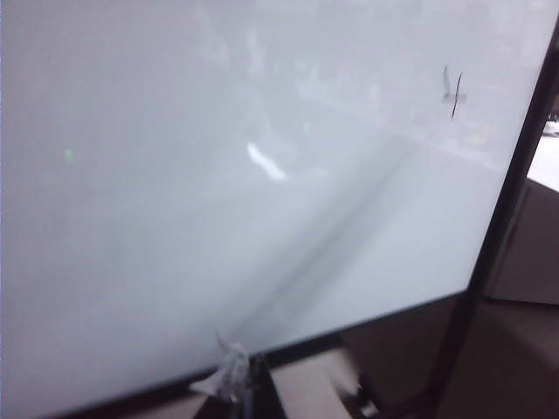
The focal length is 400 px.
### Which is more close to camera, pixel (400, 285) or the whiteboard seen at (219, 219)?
The whiteboard seen at (219, 219) is in front.

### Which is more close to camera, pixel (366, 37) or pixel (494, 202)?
Pixel (366, 37) is in front.

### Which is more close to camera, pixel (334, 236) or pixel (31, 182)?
Pixel (31, 182) is in front.

